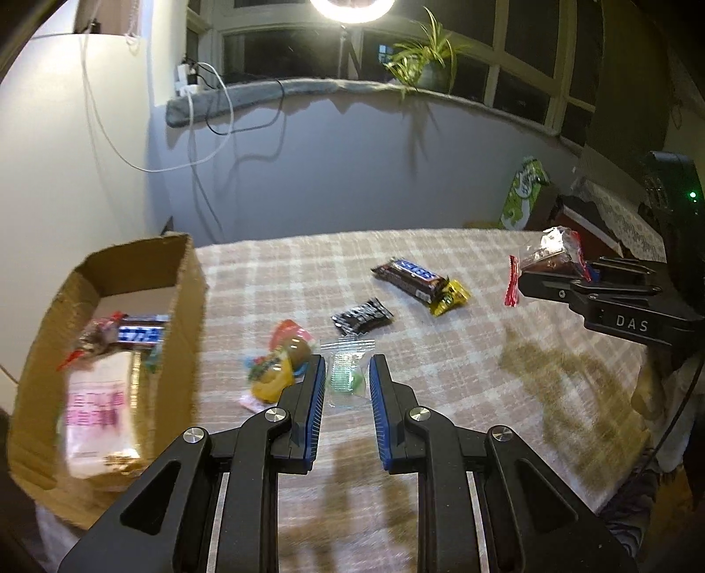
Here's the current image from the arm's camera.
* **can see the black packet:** yes
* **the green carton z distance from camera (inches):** 29.9
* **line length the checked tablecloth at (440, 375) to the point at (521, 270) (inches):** 4.1
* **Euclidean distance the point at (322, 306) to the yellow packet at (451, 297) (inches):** 5.0
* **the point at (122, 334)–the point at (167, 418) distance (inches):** 4.2
